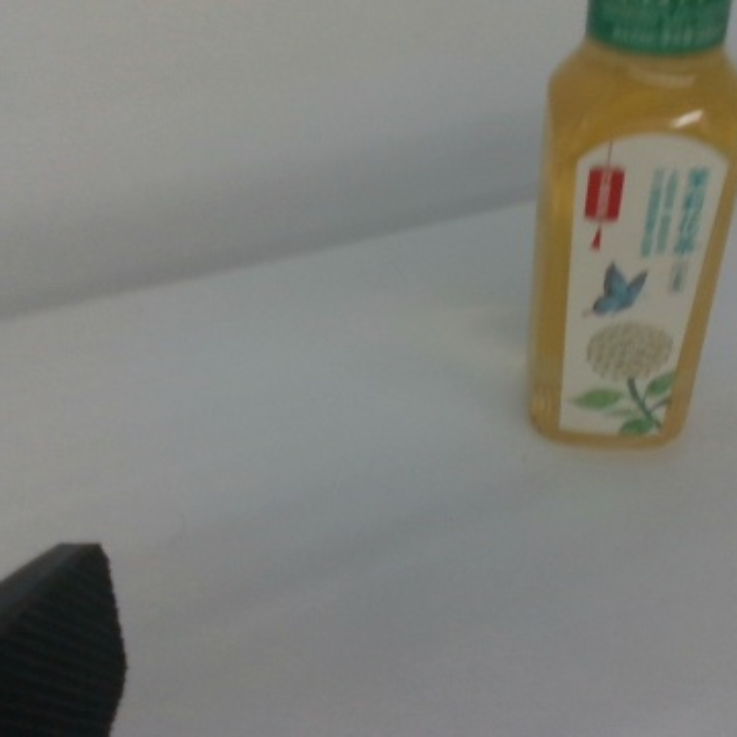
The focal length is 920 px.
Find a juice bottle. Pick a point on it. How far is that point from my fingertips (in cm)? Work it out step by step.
Where the fingertips would meet: at (478, 596), depth ≈ 11.9 cm
Juice bottle: at (637, 244), depth ≈ 28.8 cm
Ahead = object depth - fingertip depth = 28.8 - 11.9 = 16.9 cm
Right of the fingertips ≈ 5.5 cm
Down from the fingertips ≈ -6.9 cm
Distance = sqrt(ahead^2 + right^2 + down^2) = sqrt(16.9^2 + 5.5^2 + (-6.9)^2) = 19.1 cm
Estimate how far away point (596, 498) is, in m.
0.335
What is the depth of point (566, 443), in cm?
34.7
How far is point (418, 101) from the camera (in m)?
0.503
